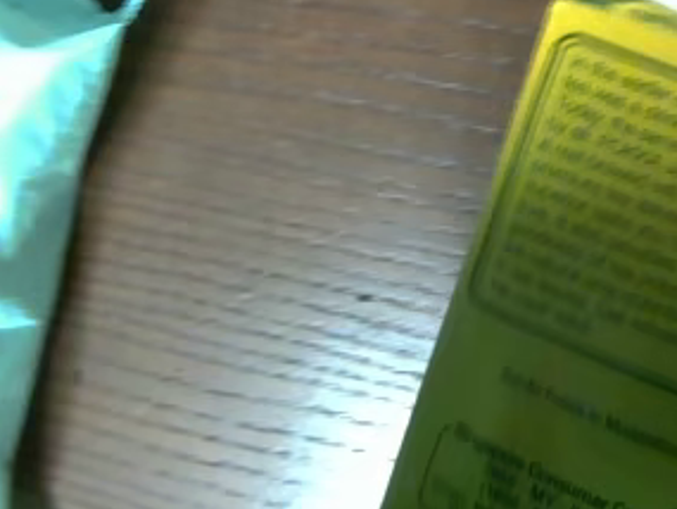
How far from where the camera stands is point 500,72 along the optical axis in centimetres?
12.7

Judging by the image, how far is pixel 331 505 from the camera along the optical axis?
0.490ft

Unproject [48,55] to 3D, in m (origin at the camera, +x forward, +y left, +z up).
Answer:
(0.130, 0.043, 0.030)

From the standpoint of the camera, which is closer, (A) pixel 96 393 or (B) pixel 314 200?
(B) pixel 314 200

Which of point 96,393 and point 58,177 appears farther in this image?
point 96,393

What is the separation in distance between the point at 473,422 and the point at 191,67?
0.314 feet

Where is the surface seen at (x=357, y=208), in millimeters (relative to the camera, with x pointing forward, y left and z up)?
(140, -4, 8)

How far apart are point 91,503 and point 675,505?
0.133 meters

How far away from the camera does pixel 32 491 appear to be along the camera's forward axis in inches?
6.91

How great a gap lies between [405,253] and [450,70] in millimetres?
32

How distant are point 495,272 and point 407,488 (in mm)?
25

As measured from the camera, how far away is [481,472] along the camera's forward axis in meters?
0.077

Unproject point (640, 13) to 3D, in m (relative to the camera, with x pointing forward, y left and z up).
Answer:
(0.069, -0.028, 0.022)

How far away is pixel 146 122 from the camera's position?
0.503ft

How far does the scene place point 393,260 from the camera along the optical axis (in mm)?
138

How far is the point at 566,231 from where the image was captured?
0.237 ft

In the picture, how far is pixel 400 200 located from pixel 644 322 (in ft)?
0.233

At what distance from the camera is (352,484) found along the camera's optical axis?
0.483ft

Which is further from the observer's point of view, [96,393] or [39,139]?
[96,393]

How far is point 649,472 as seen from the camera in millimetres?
70

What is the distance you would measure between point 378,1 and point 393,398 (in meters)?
0.070
